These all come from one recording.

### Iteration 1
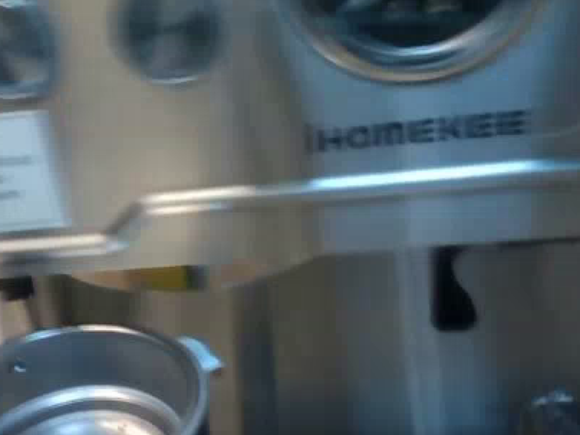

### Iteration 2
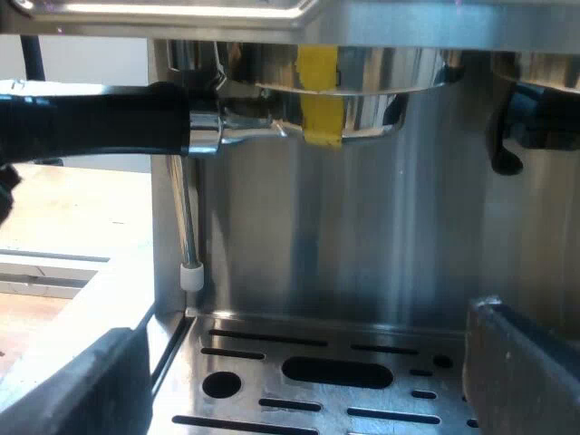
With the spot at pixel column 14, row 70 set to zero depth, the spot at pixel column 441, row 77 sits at -609 millimeters.
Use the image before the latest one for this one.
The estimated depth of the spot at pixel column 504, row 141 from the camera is 163 millimeters.
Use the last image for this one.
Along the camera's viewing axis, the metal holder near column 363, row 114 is 202 millimeters out.
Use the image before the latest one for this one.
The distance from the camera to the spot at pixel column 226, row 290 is 316 millimeters.
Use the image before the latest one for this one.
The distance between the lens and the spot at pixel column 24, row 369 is 198 millimeters.
